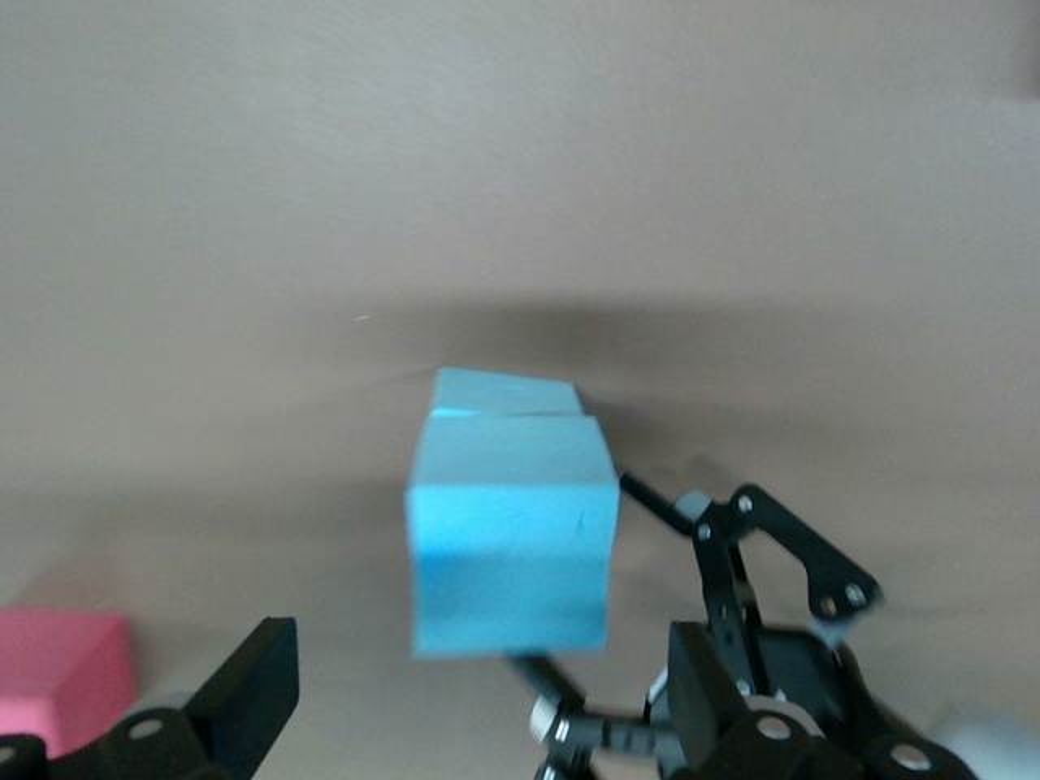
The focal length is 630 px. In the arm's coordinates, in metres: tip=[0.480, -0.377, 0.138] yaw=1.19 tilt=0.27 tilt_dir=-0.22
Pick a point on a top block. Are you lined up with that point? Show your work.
Top block: pixel (512, 554)
Going straight down, the gripper lands at: (486, 575)
Error right in the picture ≈ 0.008 m
Error up in the picture ≈ 0.007 m
Picture right, in the arm's axes = (cos(yaw), sin(yaw)) = (cos(1.19), sin(1.19)) = (0.372, 0.928)
Picture up, in the arm's axes = (-sin(yaw), cos(yaw)) = (-0.928, 0.372)
Move = error right × picture right + error up × picture up = 0.008 × (0.372, 0.928) + 0.007 × (-0.928, 0.372) = (-0.004, 0.010) m
New position = tip + move = (0.480, -0.377) + (-0.004, 0.010) = (0.476, -0.367) m
Length of the move = √((-0.004)² + 0.010²) = 0.011 m
Lined up (within 0.02 m)? 0.011 < 0.02, so yes
